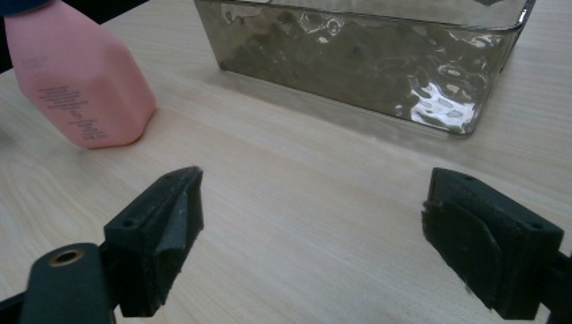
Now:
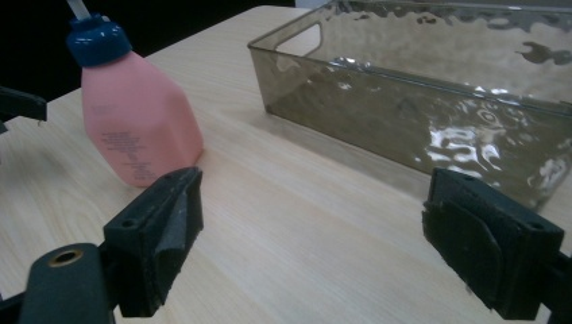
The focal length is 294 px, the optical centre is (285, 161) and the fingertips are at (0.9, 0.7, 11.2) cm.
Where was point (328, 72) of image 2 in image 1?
[275, 17]
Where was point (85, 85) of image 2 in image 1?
[10, 36]
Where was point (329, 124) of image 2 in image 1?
[281, 74]
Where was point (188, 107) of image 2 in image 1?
[132, 62]
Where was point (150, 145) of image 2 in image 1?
[92, 99]
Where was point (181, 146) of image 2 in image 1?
[128, 102]
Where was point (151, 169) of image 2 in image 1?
[99, 127]
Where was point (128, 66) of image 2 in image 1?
[56, 14]
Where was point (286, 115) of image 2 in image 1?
[239, 69]
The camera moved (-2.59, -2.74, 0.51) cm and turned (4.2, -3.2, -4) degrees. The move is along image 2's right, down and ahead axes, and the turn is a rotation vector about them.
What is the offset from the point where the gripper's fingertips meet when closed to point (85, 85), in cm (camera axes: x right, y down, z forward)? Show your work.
Match in image 1: (10, 36)
Lens distortion: small
Corrected for the turn = (10, 36) rotated by (-4.2, 3.2, 4) degrees = (54, 49)
Disparity in y = 49 - 85 = -36 px
Pixels from centre = 49 - 161 = -112 px
Depth = (focal length * move down - pixels from centre * move ahead) / disparity = (294 * (-2.74) - (-112) * 0.51) / (-36) = (-805.56 - (-57.12)) / (-36) = -748.44 / (-36) = 20.8 cm
Right of the camera: about -14.3 cm
Down from the camera: about -5.4 cm
Offset = (right, down, depth) - fingertips = (-14.3, -5.4, 20.8) - (0.9, 0.7, 11.2) = (-15.2, -6.1, 9.6) cm
If I closed now, would that point be between the fingertips? no
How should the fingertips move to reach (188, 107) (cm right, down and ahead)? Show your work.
Match in image 1: (132, 62)
Lens distortion: small
Corrected for the turn = (132, 62) rotated by (-4.2, 3.2, 4) degrees = (162, 78)
Disparity in y = 78 - 107 = -29 px
Pixels from centre = 78 - 161 = -83 px
Depth = (focal length * move down - pixels from centre * move ahead) / disparity = (294 * (-2.74) - (-83) * 0.51) / (-29) = (-805.56 - (-42.33)) / (-29) = -763.23 / (-29) = 26.3 cm
Right of the camera = (x - centre x) * depth / focal length = (188 - 285) * 26.3 / 294 = -8.7 cm
Down from the camera = (y - centre y) * depth / focal length = (107 - 161) * 26.3 / 294 = -4.8 cm
Offset = (right, down, depth) - fingertips = (-8.7, -4.8, 26.3) - (0.9, 0.7, 11.2) = (-9.6, -5.5, 15.1) cm
If I closed now, would that point be between the fingertips? no
